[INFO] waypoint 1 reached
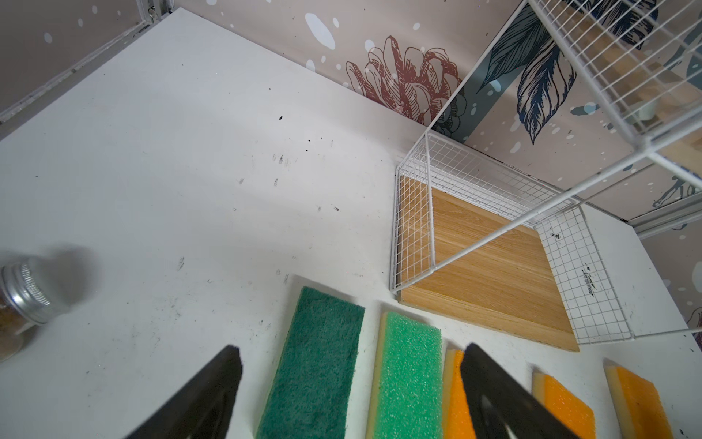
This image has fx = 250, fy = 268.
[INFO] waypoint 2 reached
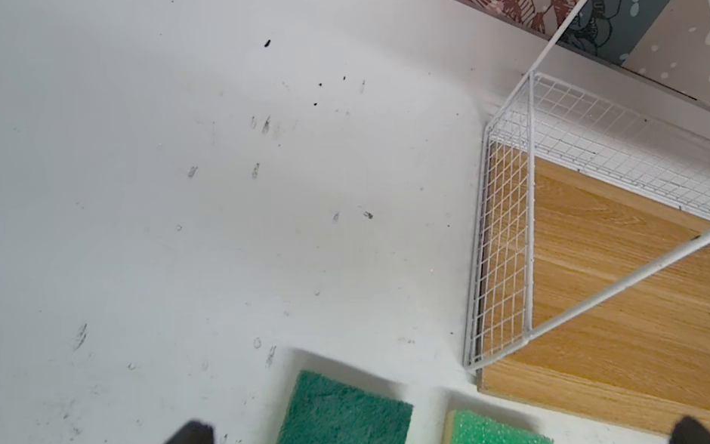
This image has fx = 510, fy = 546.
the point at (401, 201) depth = 15 in
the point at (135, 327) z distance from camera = 13 in
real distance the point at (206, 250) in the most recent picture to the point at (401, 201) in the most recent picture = 5 in
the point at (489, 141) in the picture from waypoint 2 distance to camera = 17 in
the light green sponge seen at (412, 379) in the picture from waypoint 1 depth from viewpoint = 10 in
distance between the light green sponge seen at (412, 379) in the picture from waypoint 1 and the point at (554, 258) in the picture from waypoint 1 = 15 in
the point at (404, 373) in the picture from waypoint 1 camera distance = 10 in
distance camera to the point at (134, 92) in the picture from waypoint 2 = 15 in
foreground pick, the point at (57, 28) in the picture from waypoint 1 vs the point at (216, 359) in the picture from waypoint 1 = the point at (216, 359) in the picture from waypoint 1
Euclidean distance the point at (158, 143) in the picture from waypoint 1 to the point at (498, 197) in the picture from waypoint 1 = 22 in
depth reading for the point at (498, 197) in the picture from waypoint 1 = 19 in
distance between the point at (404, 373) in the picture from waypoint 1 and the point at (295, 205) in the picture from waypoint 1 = 8 in
